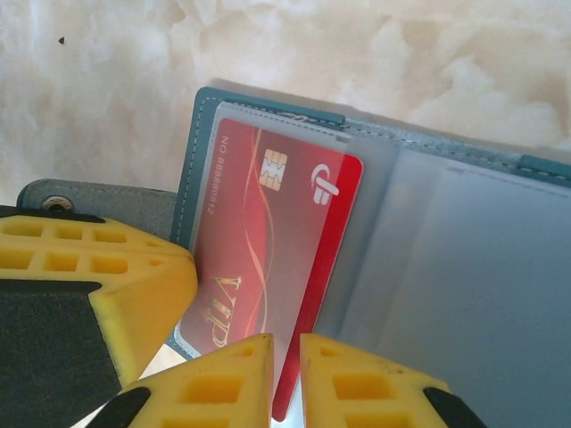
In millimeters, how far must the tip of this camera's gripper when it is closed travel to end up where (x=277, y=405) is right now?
28

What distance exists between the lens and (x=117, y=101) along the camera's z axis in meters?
0.160

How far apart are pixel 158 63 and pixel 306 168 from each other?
8.8 cm

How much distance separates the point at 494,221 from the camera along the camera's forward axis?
0.247ft

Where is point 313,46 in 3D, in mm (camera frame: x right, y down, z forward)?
(8, -51, 104)

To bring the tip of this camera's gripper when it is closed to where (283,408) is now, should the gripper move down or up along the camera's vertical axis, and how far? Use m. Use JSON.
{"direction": "down", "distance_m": 0.024}

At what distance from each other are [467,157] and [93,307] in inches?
3.89

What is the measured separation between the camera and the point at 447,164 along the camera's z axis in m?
0.082

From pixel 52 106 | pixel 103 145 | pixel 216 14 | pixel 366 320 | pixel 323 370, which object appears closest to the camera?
pixel 323 370

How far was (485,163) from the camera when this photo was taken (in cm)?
8.0

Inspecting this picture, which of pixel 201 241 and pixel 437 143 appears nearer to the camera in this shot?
pixel 437 143

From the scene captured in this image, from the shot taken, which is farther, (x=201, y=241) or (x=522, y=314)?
(x=201, y=241)

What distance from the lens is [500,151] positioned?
8.0 centimetres

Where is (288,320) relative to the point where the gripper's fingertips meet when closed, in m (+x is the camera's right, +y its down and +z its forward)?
(0.000, -0.005, 0.011)

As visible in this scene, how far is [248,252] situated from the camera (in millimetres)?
111

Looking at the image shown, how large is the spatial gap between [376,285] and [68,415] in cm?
9.1

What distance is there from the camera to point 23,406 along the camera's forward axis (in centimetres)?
8.9

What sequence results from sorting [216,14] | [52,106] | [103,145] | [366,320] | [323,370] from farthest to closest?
[52,106] > [103,145] > [216,14] > [366,320] > [323,370]

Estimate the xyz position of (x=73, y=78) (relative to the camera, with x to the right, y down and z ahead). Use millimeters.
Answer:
(-110, -72, 179)

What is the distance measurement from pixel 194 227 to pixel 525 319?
0.101 m

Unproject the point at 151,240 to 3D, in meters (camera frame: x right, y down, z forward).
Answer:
(-0.047, 0.008, 0.123)

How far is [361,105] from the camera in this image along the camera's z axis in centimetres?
9.7

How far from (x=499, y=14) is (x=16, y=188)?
271 mm

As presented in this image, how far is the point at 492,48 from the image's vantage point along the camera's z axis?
0.079 metres

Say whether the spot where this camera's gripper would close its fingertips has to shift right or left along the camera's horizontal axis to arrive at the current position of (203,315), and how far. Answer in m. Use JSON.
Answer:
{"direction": "left", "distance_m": 0.030}

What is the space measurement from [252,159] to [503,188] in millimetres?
67

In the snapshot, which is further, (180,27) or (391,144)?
(180,27)
